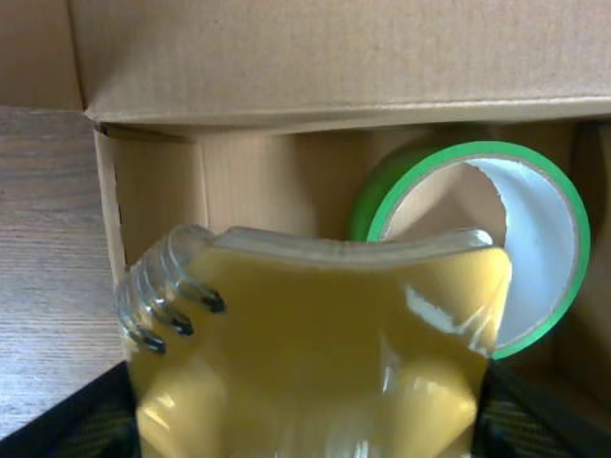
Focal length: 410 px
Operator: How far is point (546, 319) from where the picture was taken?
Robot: Maybe 6.5in.
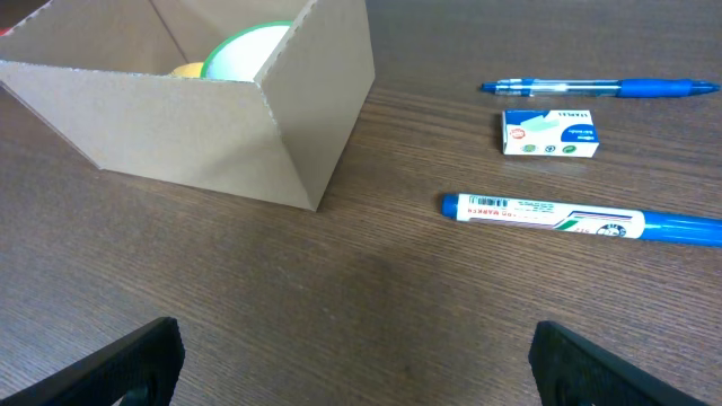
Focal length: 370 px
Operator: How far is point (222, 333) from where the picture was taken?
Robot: Maybe 8.0in.
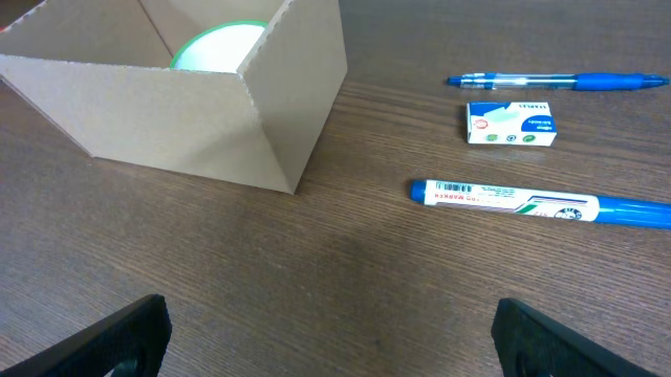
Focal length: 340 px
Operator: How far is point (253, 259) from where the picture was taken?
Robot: Maybe 8.5in.
